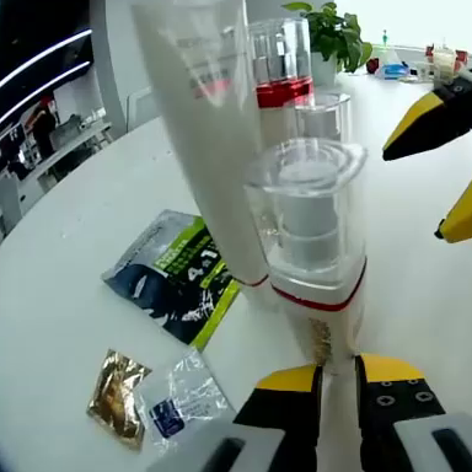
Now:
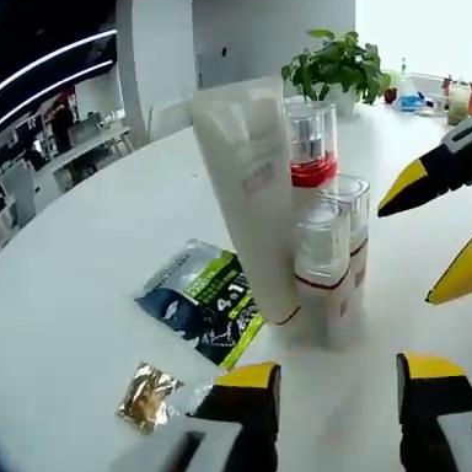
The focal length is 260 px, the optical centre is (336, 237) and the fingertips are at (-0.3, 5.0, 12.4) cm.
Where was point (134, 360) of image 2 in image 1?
[104, 349]
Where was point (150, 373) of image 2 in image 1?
[118, 361]
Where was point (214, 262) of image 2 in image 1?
[186, 230]
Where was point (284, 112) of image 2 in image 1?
[243, 17]
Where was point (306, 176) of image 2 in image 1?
[275, 92]
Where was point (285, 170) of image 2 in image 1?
[247, 81]
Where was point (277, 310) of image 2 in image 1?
[249, 267]
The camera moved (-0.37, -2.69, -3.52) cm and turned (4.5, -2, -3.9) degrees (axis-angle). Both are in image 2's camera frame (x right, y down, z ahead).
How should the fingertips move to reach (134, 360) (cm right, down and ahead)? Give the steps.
Same point in image 1: (104, 349)
Lens distortion: too large to triangulate
Depth ≈ 16.9 cm
Right of the camera ≈ -19.1 cm
Down from the camera ≈ 11.6 cm
Offset = (right, down, depth) - fingertips = (-19.1, 11.6, 16.9) - (-0.3, 5.0, 12.4) = (-18.8, 6.6, 4.5) cm
Between the fingers? no
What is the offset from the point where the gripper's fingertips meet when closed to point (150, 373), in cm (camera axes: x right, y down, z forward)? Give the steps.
Same point in image 1: (118, 361)
Lens distortion: too large to triangulate
Depth ≈ 16.2 cm
Right of the camera ≈ -16.4 cm
Down from the camera ≈ 11.9 cm
Offset = (right, down, depth) - fingertips = (-16.4, 11.9, 16.2) - (-0.3, 5.0, 12.4) = (-16.1, 6.9, 3.8) cm
Between the fingers? no
